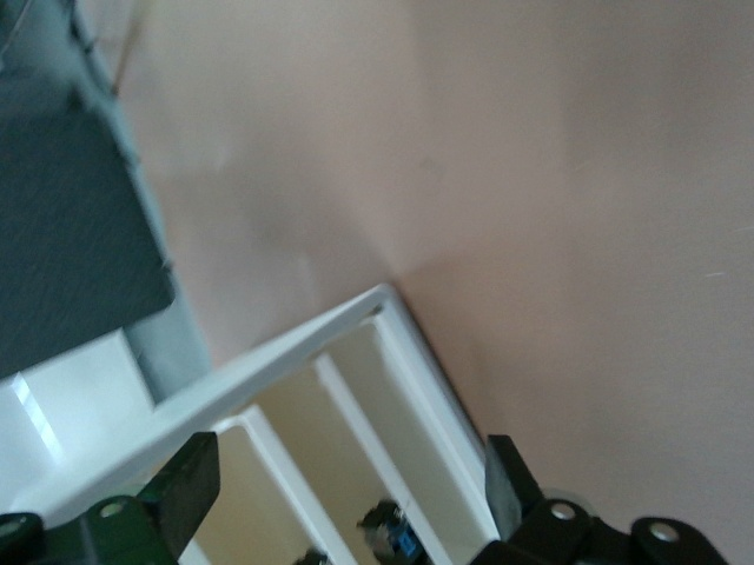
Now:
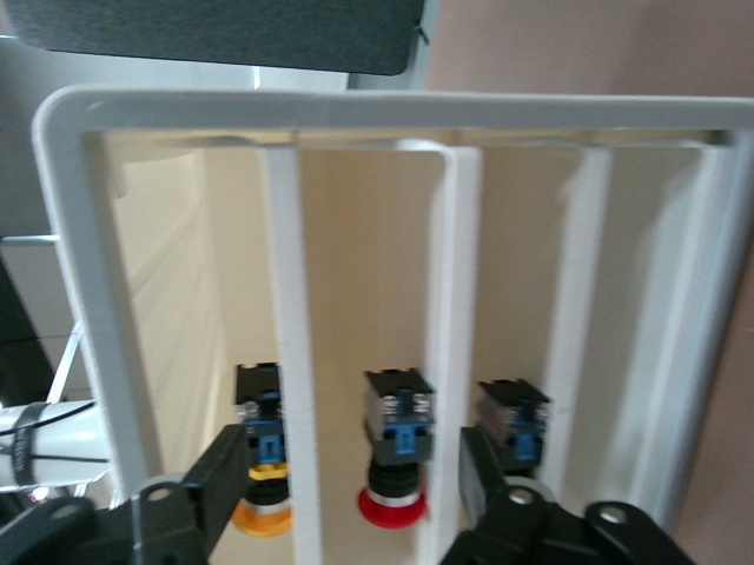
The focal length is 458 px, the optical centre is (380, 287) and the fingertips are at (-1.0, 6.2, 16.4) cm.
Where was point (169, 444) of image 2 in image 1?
out of view
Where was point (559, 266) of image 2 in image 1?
[348, 422]
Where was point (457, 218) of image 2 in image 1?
[268, 448]
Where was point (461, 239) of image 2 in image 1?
[278, 457]
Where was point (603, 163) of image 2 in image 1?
[327, 361]
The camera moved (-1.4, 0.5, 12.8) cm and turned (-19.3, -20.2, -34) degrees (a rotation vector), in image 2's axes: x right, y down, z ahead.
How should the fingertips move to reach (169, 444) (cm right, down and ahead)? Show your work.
Same point in image 1: out of view, so can't triangulate
Depth ≈ 19.7 cm
Right of the camera = (x − centre x) × depth / focal length = (169 − 380) × 19.7 / 458 = -9.1 cm
Down from the camera = (y − centre y) × depth / focal length = (444 − 287) × 19.7 / 458 = 6.8 cm
From the fingertips = (right, down, depth) − fingertips = (-9.1, 6.8, 19.7) − (-1.0, 6.2, 16.4) = (-8.1, 0.6, 3.3) cm
Would closing now pinch that exact spot? no
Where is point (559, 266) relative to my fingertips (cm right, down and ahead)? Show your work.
Same point in image 1: (348, 422)
Lens distortion: small
With the camera's turn undone = (348, 422) rotated by (19.3, 20.2, 34) degrees = (478, 279)
Shift in x = 478 − 559 = -81 px
Pixels from centre = 478 − 380 = 98 px
Depth = (focal length × move right − pixels from centre × move ahead) / shift = (458 × (-1.4) − 98 × 12.8) / (-81) = (-641.2 − 1254.4) / (-81) = -1895.6 / (-81) = 23.4 cm
Right of the camera = (x − centre x) × depth / focal length = (559 − 380) × 23.4 / 458 = 9.1 cm
Down from the camera = (y − centre y) × depth / focal length = (266 − 287) × 23.4 / 458 = -1.1 cm
From the fingertips = (right, down, depth) − fingertips = (9.1, -1.1, 23.4) − (-1.0, 6.2, 16.4) = (10.1, -7.3, 7.0) cm
Would closing now pinch that exact spot? no
